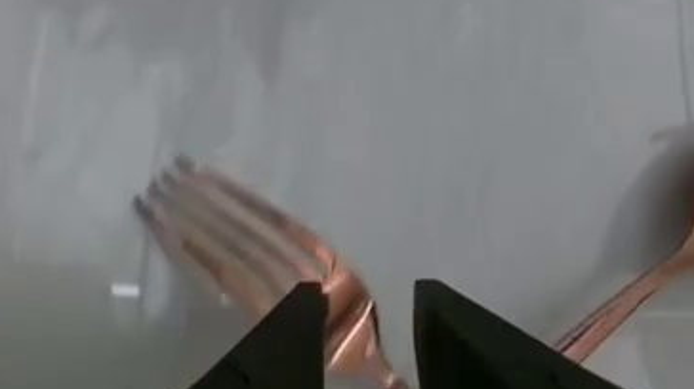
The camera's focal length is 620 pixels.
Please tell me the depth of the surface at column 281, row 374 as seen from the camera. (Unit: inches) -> 2.8 in
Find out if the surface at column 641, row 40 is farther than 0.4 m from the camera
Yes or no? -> no
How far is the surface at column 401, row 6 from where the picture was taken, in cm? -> 17.7 cm
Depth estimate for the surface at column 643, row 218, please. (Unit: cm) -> 20.8 cm
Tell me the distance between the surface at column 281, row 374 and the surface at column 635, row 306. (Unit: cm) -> 16.1 cm
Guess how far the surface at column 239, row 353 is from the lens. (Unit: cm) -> 7.5 cm
